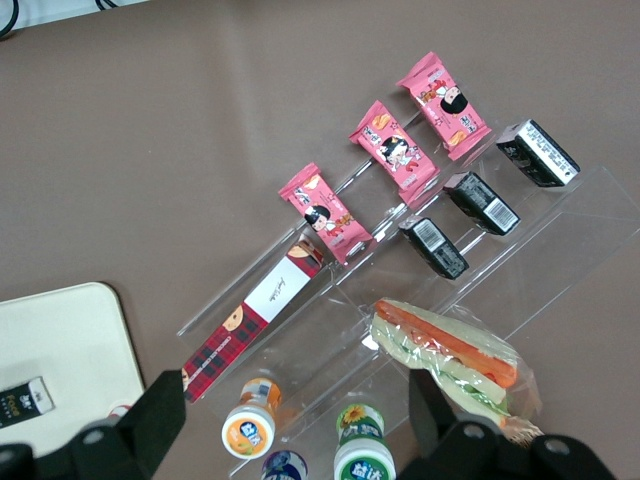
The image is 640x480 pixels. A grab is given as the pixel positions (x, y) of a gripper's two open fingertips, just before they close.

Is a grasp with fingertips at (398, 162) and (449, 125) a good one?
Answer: No

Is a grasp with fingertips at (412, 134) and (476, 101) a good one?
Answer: Yes

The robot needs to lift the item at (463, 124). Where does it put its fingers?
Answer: [[406, 126], [470, 92]]

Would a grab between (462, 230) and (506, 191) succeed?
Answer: Yes

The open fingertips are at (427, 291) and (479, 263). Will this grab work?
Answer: No

